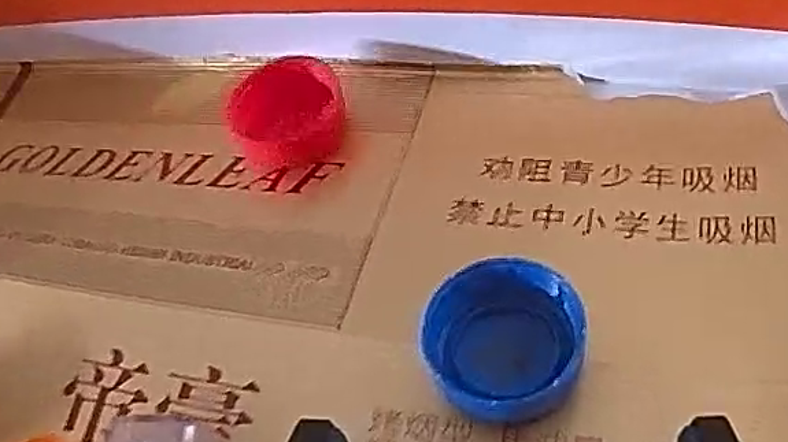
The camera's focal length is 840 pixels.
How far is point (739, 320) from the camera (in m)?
0.166
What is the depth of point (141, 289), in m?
0.183
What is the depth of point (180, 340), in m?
0.173
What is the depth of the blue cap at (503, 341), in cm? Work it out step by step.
Actual size ~ 3.2 cm
Opposite edges: (503, 257), (503, 423)
Apparent size = 423 - 257 = 166 px
Distance = focal length * actual size / apparent size = 840 * 3.2 / 166 = 16.2 cm
